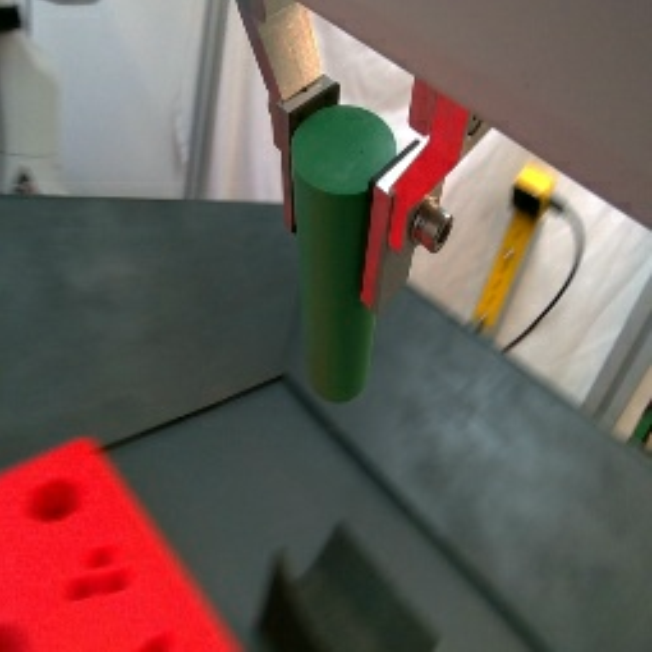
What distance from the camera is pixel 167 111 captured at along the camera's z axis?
0.970 meters

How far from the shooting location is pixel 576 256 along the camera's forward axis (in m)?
0.532

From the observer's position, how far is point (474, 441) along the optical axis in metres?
0.507

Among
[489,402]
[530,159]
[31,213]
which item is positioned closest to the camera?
[31,213]

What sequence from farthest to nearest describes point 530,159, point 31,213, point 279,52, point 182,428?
point 530,159, point 182,428, point 31,213, point 279,52

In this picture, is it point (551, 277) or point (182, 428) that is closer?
point (182, 428)

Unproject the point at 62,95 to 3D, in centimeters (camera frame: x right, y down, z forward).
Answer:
(-55.1, -36.2, 81.9)

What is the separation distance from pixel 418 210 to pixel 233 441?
0.425 meters

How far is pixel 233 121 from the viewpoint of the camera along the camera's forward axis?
3.178 ft

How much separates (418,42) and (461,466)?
0.481 metres

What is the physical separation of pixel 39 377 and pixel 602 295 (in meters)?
0.673

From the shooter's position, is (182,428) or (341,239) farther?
(182,428)

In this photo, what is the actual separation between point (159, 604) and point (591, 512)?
450 mm

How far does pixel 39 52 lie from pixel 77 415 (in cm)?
36.7

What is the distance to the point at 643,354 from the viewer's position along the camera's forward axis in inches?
19.43

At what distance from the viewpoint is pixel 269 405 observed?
56.2cm

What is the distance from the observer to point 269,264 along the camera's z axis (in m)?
0.618

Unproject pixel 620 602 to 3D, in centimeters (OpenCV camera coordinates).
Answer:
(30.3, 21.3, 41.6)

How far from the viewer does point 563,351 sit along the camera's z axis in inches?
22.75

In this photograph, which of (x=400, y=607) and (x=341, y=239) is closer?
(x=341, y=239)

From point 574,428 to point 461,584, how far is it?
19.7 centimetres

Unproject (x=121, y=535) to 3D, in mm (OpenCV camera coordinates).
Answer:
(-160, 123, 306)

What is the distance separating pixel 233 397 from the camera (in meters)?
0.547
